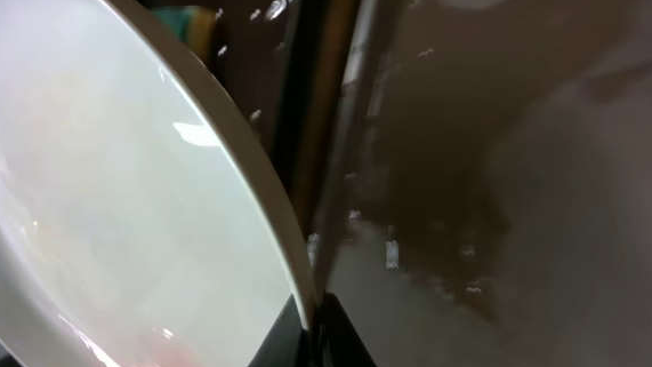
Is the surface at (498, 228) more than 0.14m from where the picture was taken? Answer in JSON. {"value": true}
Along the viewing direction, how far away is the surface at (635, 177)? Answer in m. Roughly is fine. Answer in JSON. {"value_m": 0.16}
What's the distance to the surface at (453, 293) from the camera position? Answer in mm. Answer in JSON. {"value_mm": 208}
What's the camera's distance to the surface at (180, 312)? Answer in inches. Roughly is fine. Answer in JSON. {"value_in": 5}
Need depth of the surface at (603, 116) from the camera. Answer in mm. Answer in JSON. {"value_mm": 166}
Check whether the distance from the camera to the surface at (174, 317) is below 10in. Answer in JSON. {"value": true}
